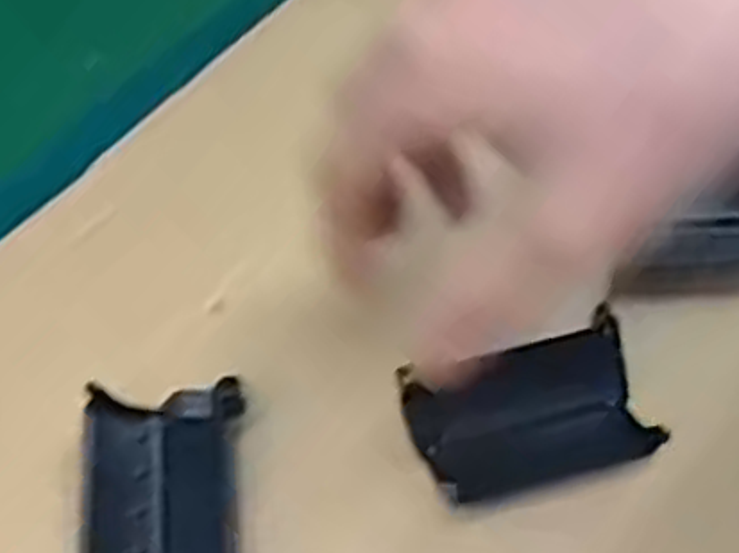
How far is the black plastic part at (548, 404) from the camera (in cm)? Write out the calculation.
Opposite edges: (414, 448), (628, 380)
Physical span ≈ 6.8 cm
Span in the image = sqrt((628 - 414)^2 + (448 - 380)^2) = 225 px
Focal length ≈ 1160 px
Depth = focal length * physical span / span in the image = 1160 * 6.8 / 225 = 35.1 cm
